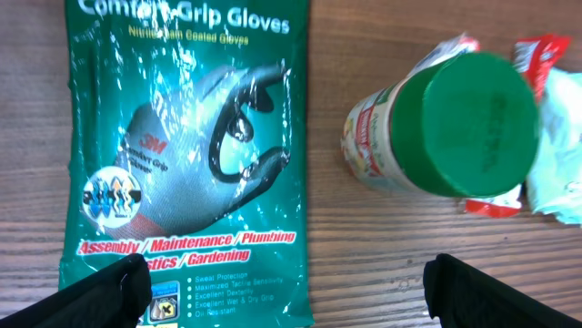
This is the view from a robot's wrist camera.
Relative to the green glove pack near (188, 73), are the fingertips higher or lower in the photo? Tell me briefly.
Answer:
In the photo, the fingertips appear lower than the green glove pack near (188, 73).
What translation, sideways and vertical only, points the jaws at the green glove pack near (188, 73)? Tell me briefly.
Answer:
5.7 centimeters left and 4.6 centimeters up, roughly.
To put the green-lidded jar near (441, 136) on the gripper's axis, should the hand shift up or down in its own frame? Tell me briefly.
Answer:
Go up.
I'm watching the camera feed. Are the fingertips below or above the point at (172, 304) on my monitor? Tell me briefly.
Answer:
The fingertips appear above the point at (172, 304) in the picture.
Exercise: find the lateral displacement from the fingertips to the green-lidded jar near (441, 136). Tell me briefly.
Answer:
About 6.5 centimeters right.
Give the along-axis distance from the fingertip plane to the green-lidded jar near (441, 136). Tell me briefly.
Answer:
The green-lidded jar near (441, 136): 4.8 centimeters.
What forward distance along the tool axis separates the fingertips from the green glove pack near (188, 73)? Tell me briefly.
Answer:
About 10.0 centimeters along the axis.
